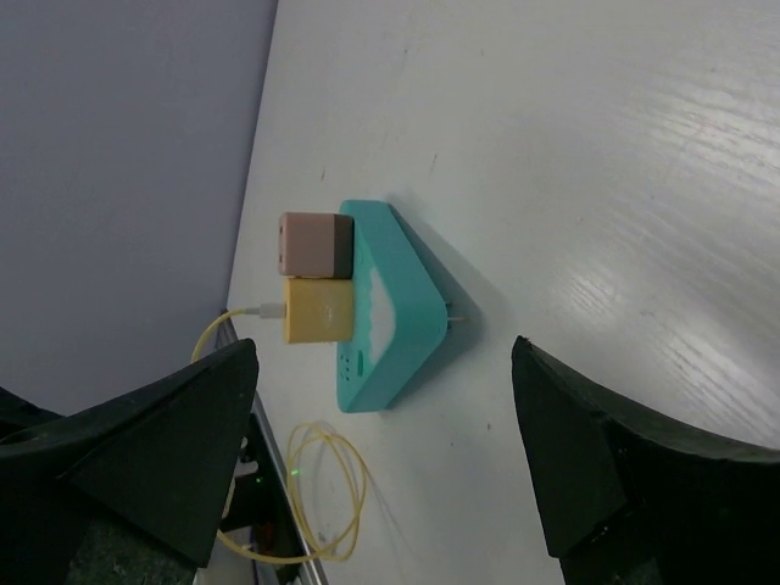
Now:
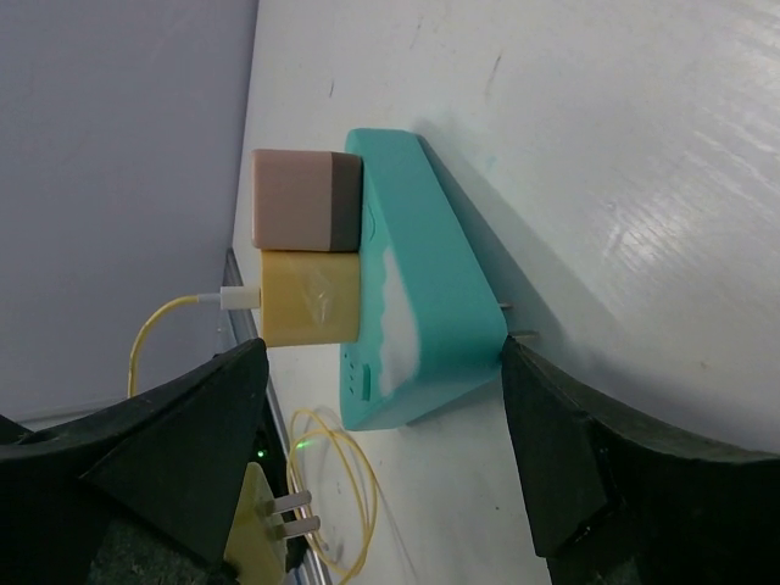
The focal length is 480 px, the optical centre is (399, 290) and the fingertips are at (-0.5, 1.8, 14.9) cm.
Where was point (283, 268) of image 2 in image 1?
[302, 289]
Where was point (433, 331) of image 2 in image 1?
[404, 311]
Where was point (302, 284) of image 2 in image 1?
[316, 299]
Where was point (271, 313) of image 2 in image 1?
[294, 319]
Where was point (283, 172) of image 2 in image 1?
[304, 226]
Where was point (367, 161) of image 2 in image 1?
[357, 219]
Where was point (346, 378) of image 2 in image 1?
[343, 372]
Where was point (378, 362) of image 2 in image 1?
[368, 343]
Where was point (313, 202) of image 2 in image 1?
[323, 245]
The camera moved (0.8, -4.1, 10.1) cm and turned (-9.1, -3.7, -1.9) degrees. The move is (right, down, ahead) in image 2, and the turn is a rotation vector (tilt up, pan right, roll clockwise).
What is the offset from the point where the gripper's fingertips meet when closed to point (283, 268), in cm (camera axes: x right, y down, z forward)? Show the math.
In image 1: (302, 289)
Lens distortion: small
Without the rotation = (302, 289) rotated by (9.1, 3.7, 1.9) degrees = (334, 210)
Shift in y = 210 - 268 = -58 px
Pixels from centre = 210 - 290 = -80 px
Depth = (focal length · move down - pixels from centre · move ahead) / shift = (480 · (-4.1) - (-80) · 10.1) / (-58) = (-1968 - (-808)) / (-58) = -1160 / (-58) = 20.0 cm
Right of the camera = (x - centre x) · depth / focal length = (283 - 399) · 20.0 / 480 = -4.8 cm
Down from the camera = (y - centre y) · depth / focal length = (268 - 290) · 20.0 / 480 = -0.9 cm
Offset = (right, down, depth) - fingertips = (-4.8, -0.9, 20.0) - (-0.5, 1.8, 14.9) = (-4.3, -2.7, 5.1) cm
Between the fingers? no
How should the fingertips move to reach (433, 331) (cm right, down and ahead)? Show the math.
In image 1: (404, 311)
Lens distortion: small
Without the rotation = (404, 311) rotated by (9.1, 3.7, 1.9) degrees = (436, 235)
Shift in y = 235 - 331 = -96 px
Pixels from centre = 235 - 290 = -55 px
Depth = (focal length · move down - pixels from centre · move ahead) / shift = (480 · (-4.1) - (-55) · 10.1) / (-96) = (-1968 - (-555.5)) / (-96) = -1412.5 / (-96) = 14.7 cm
Right of the camera = (x - centre x) · depth / focal length = (433 - 399) · 14.7 / 480 = 1.0 cm
Down from the camera = (y - centre y) · depth / focal length = (331 - 290) · 14.7 / 480 = 1.3 cm
Offset = (right, down, depth) - fingertips = (1.0, 1.3, 14.7) - (-0.5, 1.8, 14.9) = (1.5, -0.5, -0.2) cm
Between the fingers? yes
